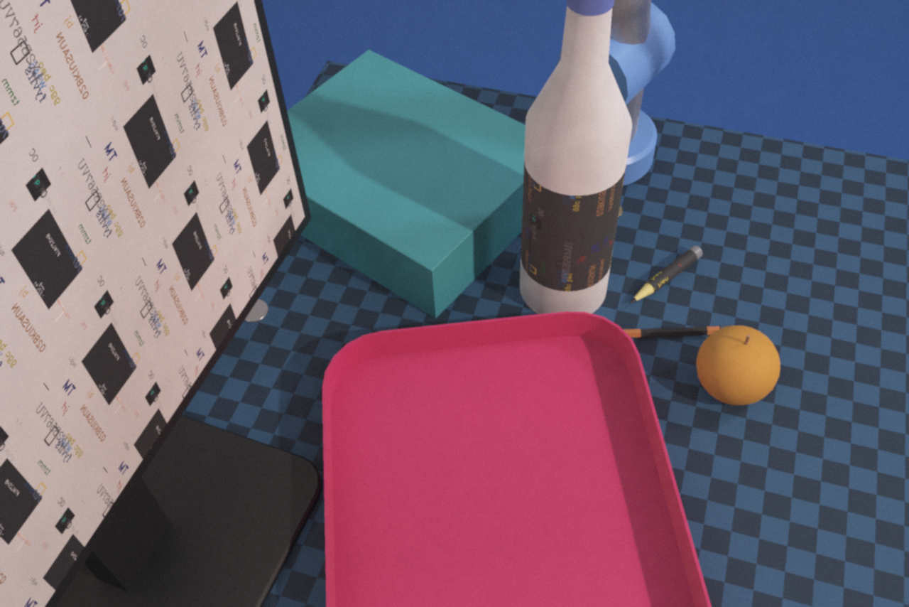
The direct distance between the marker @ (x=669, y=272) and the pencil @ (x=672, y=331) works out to 6.1 cm.
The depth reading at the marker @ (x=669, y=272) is 78.6 cm.
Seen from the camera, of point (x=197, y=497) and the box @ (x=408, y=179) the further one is the box @ (x=408, y=179).
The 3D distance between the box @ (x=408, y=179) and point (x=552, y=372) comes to 21.2 cm.
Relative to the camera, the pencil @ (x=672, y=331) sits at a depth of 75.2 cm.
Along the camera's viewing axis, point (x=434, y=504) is 66.7 cm out.
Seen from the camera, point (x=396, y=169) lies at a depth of 80.1 cm.
